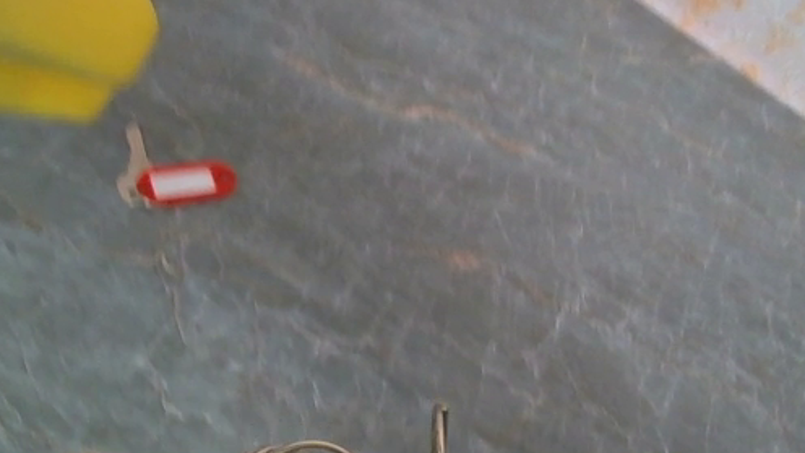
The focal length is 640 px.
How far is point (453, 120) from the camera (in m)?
0.406
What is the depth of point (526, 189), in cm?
38.9
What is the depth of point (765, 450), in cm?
32.9
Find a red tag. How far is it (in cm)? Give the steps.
Position in the image: (184, 182)
Endpoints: (135, 189), (235, 179)
Span in the image = sqrt((235 - 135)^2 + (189 - 179)^2) = 100 px
Actual span ≈ 4.9 cm
Depth = focal length * actual span / span in the image = 640 * 4.9 / 100 = 31.4 cm
